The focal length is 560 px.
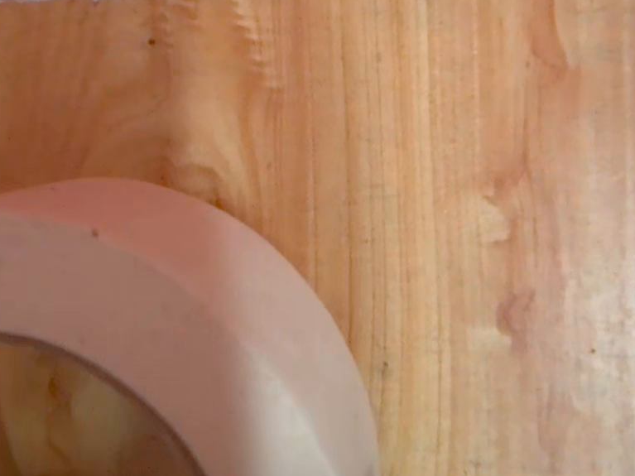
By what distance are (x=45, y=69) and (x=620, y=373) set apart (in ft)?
0.56

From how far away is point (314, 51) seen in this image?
146 millimetres

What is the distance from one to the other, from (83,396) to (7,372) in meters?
0.02

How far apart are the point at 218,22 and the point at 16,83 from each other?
0.205 feet

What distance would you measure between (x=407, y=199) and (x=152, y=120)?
72 mm

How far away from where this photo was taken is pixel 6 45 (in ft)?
0.52

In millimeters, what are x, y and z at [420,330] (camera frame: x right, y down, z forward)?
(25, 21, 141)

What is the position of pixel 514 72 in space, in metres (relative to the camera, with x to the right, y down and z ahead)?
(0.049, -0.039, 0.139)

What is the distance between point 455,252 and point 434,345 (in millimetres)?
22

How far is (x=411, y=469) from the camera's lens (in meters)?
0.14

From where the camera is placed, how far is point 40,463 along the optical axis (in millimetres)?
154

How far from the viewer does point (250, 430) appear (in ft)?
0.24

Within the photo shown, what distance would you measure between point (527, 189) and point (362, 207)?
4.1cm

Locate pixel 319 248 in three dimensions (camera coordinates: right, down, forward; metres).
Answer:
(0.000, 0.002, 0.145)

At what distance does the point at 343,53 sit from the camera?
0.476ft

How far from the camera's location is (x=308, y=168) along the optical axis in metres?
0.15

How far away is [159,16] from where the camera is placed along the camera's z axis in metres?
0.15

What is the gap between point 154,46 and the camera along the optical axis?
0.499ft
